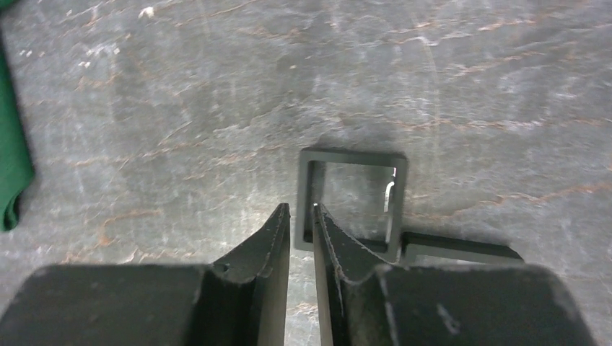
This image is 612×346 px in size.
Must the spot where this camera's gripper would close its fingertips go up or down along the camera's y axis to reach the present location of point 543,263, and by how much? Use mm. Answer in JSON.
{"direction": "down", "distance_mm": 41}

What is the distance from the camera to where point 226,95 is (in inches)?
9.12

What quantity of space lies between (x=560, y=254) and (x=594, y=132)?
0.077m

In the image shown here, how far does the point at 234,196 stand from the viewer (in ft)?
0.794

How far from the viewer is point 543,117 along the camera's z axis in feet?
0.615

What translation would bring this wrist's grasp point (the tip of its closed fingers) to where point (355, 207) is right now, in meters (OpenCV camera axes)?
(0.038, 0.007, 0.072)

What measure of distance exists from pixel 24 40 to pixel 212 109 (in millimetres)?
186

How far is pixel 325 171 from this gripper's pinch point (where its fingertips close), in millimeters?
78

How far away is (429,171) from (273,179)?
11.0 cm

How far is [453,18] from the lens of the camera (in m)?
0.191

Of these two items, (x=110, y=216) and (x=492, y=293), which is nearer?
(x=492, y=293)

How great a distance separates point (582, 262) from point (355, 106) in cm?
17.4

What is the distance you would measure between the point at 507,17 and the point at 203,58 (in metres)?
0.202

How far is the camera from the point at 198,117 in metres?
0.239

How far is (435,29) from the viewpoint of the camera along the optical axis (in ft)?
0.636

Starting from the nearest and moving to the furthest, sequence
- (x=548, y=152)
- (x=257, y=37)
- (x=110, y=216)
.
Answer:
(x=548, y=152)
(x=257, y=37)
(x=110, y=216)

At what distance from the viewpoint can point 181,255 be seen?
0.261 m

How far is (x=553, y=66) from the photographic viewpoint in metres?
0.183

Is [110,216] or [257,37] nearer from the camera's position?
[257,37]

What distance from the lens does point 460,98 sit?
0.197 metres

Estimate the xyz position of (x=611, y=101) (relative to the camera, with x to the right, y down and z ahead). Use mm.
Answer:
(177, -42, 179)

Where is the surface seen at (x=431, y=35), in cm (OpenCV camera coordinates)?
(8.0, -8.7, 19.5)

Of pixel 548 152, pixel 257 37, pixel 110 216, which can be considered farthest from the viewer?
pixel 110 216

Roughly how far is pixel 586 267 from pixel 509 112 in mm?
109

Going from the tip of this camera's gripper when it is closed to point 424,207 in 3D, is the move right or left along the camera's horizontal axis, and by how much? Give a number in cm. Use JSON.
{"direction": "right", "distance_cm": 8.3}

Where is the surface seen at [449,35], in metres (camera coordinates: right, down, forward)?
(0.090, -0.086, 0.193)

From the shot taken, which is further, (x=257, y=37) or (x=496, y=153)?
(x=257, y=37)
